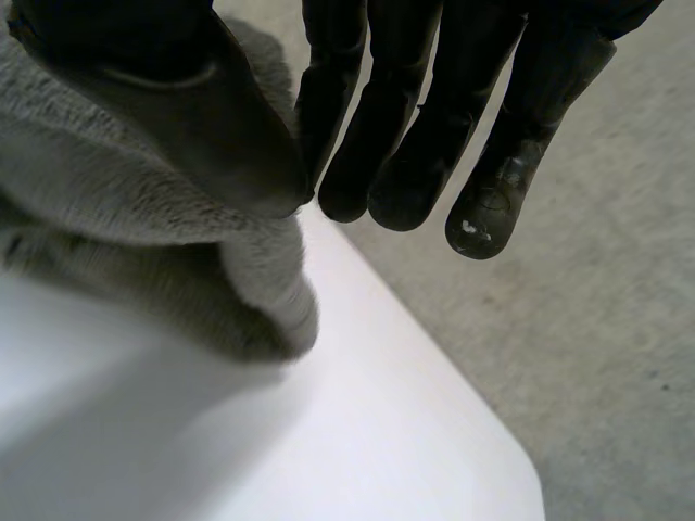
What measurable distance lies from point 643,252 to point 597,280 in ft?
0.21

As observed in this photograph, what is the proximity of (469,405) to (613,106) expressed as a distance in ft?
1.47

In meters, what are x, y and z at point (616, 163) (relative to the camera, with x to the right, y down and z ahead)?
(0.354, -0.122, 0.551)

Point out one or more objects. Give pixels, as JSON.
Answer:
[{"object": "towel", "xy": [108, 205]}]

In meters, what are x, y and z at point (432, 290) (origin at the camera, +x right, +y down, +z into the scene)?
(0.137, 0.052, 0.661)

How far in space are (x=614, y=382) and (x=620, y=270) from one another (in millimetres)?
159

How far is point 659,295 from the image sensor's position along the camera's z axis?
1.825ft

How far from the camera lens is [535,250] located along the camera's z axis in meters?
0.60

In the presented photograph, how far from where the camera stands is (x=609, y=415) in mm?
599

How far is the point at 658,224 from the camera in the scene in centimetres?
54.5

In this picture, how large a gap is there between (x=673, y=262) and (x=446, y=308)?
0.30m

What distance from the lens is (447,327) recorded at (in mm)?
662

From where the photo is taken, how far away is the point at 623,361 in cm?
58.3

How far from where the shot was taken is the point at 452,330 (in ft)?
2.17

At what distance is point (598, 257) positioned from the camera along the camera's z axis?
22.61 inches
